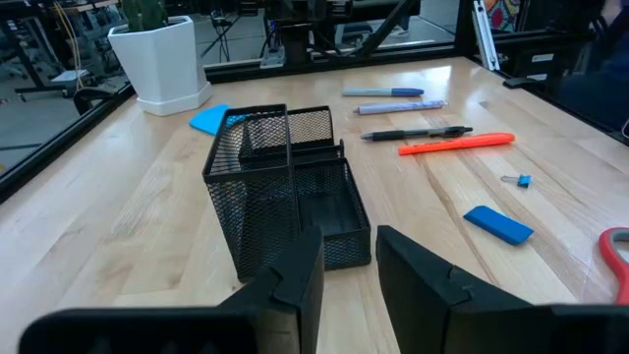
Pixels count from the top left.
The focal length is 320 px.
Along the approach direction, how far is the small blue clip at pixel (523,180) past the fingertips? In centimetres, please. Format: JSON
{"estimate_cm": 21.8}
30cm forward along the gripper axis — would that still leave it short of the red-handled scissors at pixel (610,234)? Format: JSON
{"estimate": false}
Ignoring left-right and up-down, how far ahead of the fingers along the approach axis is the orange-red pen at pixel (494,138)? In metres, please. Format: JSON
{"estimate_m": 0.299}
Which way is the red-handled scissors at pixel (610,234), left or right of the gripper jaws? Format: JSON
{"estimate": "right"}
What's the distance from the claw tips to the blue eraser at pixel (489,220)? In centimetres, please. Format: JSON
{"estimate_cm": 23.0}
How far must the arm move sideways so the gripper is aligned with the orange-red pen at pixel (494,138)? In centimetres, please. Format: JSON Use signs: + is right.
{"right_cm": 21.4}
